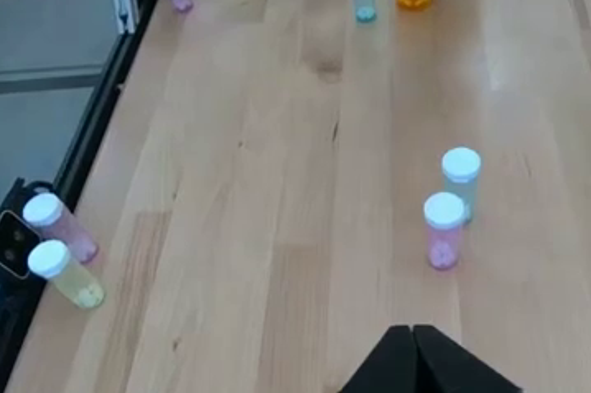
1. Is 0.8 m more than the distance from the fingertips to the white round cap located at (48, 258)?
Yes.
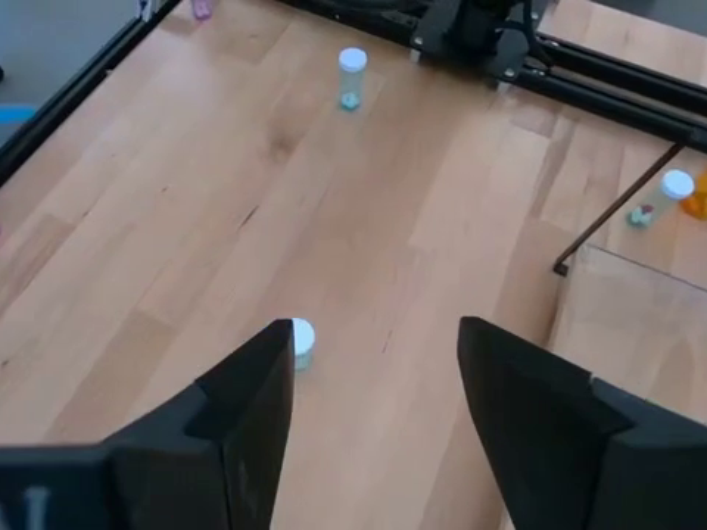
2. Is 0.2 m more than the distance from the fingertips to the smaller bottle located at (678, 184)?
No.
